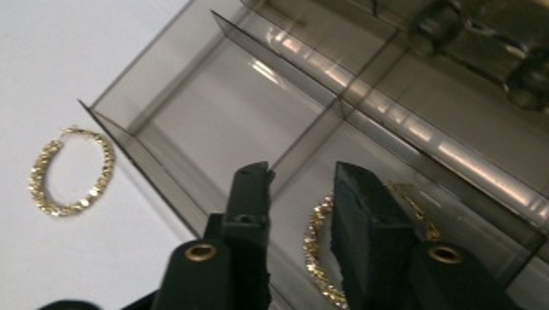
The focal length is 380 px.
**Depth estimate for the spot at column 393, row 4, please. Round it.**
10 cm

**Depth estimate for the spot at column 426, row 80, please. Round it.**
14 cm

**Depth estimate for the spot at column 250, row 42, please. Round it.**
18 cm

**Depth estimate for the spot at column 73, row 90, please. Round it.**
20 cm

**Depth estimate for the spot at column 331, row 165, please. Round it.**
14 cm

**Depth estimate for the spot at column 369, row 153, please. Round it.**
14 cm

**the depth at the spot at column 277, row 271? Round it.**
13 cm

